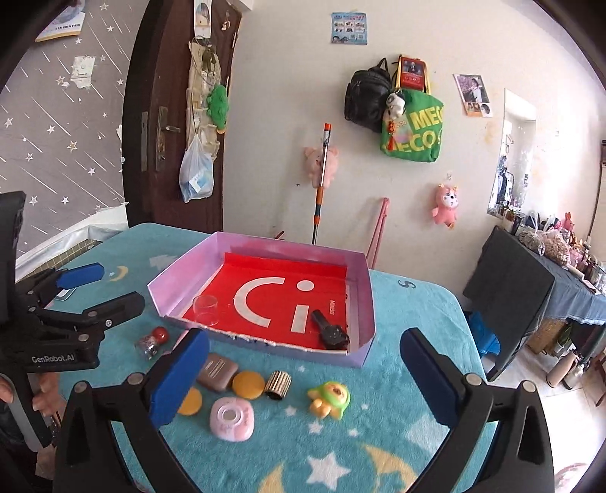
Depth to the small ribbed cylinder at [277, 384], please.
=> 23 centimetres.
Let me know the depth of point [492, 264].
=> 105 centimetres.
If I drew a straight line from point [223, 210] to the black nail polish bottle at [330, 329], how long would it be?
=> 144 centimetres.
